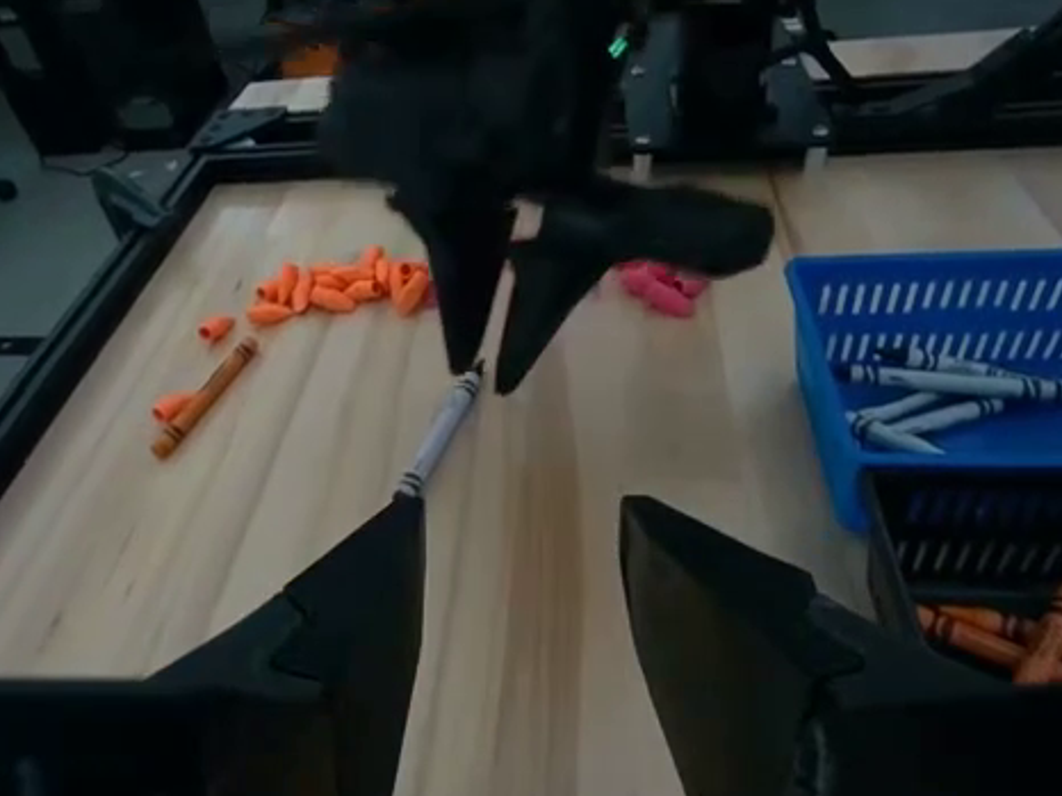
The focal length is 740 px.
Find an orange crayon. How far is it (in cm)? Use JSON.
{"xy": [178, 429], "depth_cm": 35.8}
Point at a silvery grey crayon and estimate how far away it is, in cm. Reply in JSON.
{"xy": [422, 459], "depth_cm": 32.9}
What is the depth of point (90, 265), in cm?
208.2
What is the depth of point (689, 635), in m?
0.08
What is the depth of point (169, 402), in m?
0.37
